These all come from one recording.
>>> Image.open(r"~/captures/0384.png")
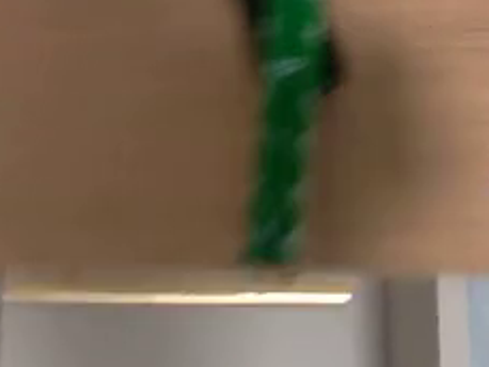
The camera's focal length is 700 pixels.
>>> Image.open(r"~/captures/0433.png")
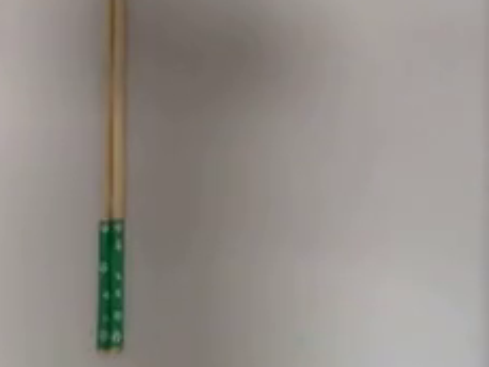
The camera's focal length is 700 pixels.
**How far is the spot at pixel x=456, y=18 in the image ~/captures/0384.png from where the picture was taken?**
19.4 cm

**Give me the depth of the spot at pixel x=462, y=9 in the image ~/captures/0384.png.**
19.5 cm

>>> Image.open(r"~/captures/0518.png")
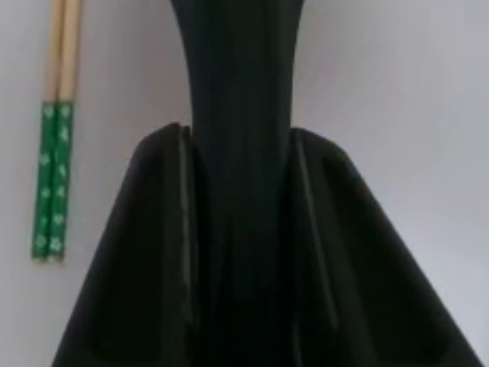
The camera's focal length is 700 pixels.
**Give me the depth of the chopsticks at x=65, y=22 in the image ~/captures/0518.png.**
33.1 cm

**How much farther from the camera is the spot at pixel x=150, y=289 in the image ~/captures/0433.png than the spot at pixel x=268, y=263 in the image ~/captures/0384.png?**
22.4 cm

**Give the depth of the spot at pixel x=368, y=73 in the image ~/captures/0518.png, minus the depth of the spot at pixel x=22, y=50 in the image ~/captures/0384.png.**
14.4 cm

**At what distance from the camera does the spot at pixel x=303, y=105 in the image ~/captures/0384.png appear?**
18.5 cm

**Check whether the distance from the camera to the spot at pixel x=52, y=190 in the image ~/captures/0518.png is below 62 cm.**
yep

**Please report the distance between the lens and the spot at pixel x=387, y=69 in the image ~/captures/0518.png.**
33.3 cm

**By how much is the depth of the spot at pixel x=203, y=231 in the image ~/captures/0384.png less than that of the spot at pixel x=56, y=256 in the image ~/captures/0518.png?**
14.4 cm

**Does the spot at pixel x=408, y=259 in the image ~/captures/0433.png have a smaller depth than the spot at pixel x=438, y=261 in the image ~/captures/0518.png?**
nope

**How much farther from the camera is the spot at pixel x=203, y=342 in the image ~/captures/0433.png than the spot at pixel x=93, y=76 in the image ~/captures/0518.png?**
6.6 cm

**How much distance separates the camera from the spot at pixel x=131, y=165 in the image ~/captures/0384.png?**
18.6 cm

